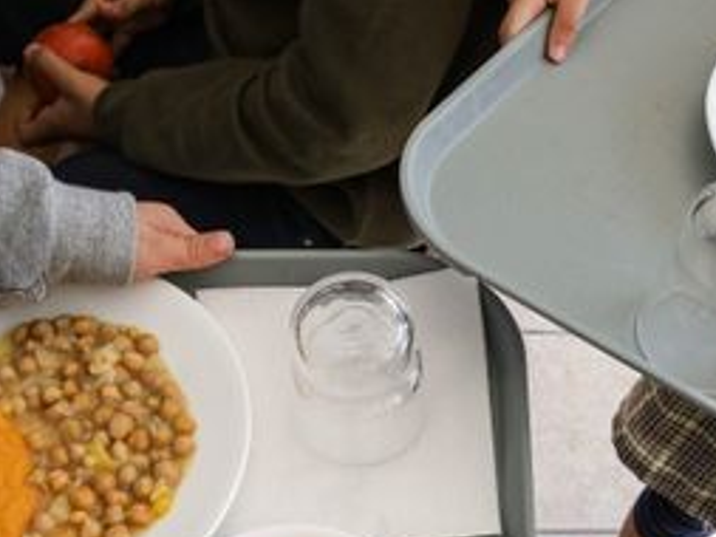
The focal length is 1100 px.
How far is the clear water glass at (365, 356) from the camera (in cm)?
92.2
